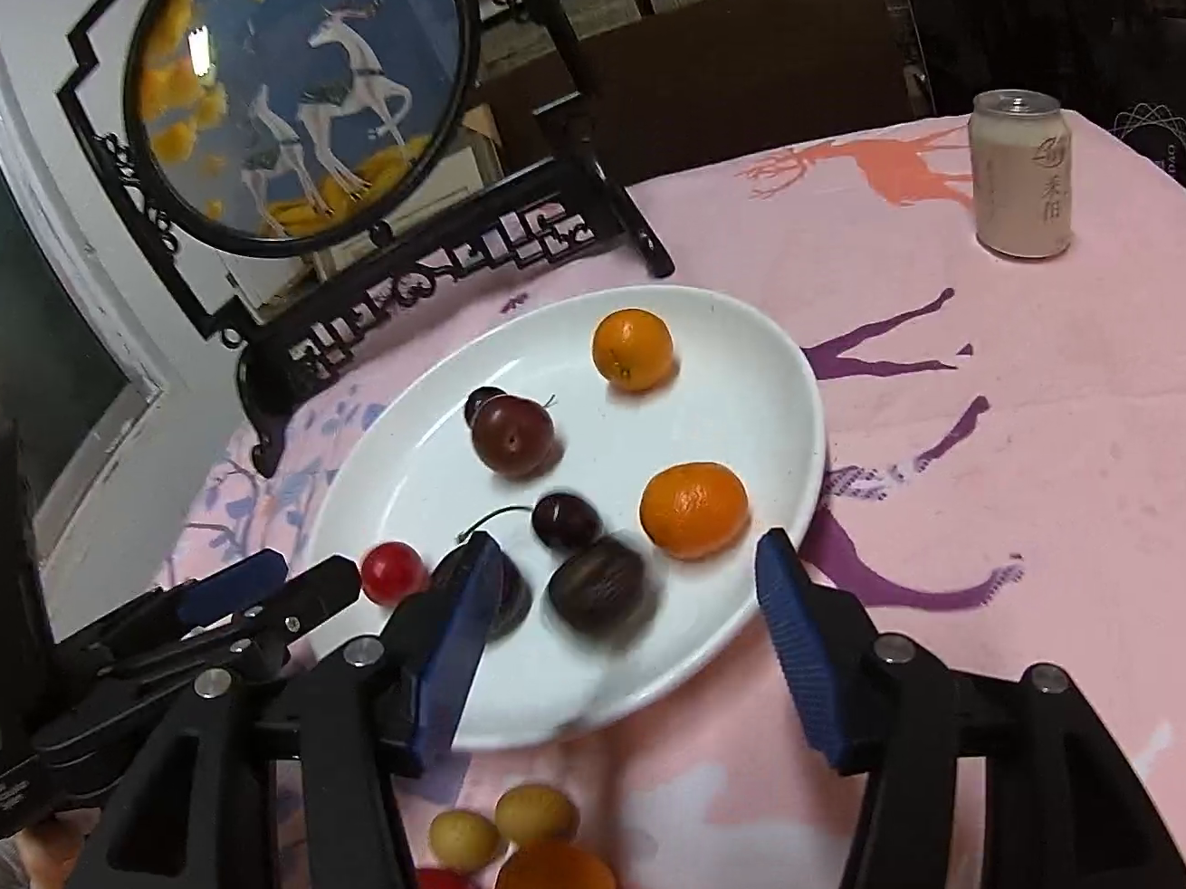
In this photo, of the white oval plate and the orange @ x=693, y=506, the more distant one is the white oval plate.
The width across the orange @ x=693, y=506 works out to 1.5 inches.
